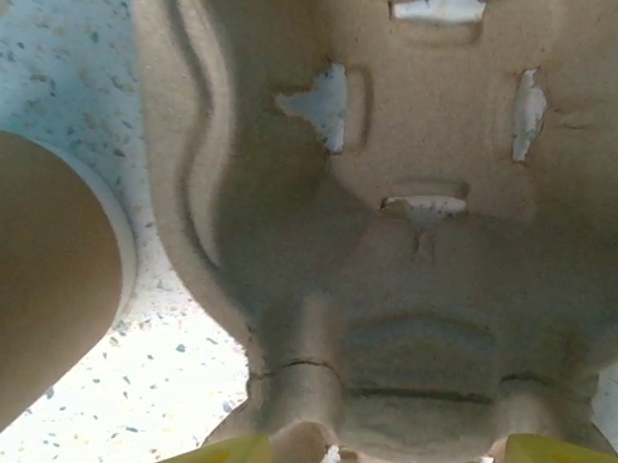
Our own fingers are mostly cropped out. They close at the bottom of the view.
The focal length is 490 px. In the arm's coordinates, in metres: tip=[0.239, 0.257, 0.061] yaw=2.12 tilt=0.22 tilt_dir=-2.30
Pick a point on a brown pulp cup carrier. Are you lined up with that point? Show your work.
Brown pulp cup carrier: at (430, 284)
Going straight down, the gripper lands at: (387, 455)
Error right in the picture ≈ 0.008 m
Error up in the picture ≈ 0.030 m
Picture right, in the arm's axes = (cos(yaw), sin(yaw)) = (cos(2.12), sin(2.12)) = (-0.522, 0.853)
Picture up, in the arm's axes = (-sin(yaw), cos(yaw)) = (-0.853, -0.522)
Move = error right × picture right + error up × picture up = 0.008 × (-0.522, 0.853) + 0.030 × (-0.853, -0.522) = (-0.030, -0.009) m
Target = tip + move = (0.239, 0.257) + (-0.030, -0.009) = (0.209, 0.248) m
Distance to move = √((-0.030)² + (-0.009)²) = 0.031 m
Lined up (within 0.02 m)? 0.031 ≥ 0.02, so no
